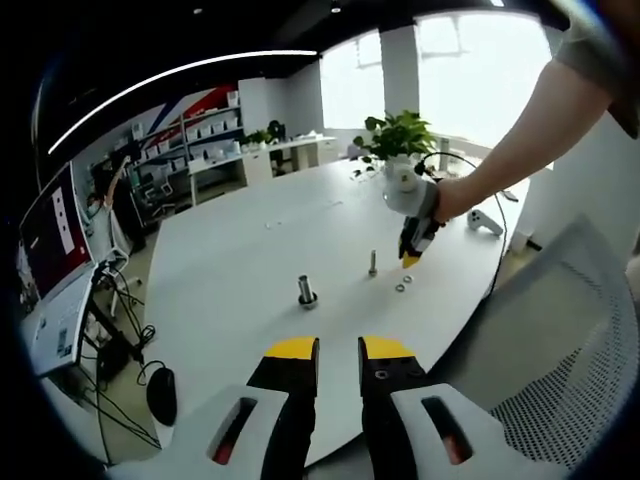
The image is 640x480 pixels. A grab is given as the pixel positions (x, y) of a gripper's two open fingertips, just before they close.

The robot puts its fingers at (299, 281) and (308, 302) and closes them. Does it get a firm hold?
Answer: Yes

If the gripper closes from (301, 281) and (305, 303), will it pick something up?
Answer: Yes

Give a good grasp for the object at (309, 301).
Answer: [[288, 296], [323, 287]]

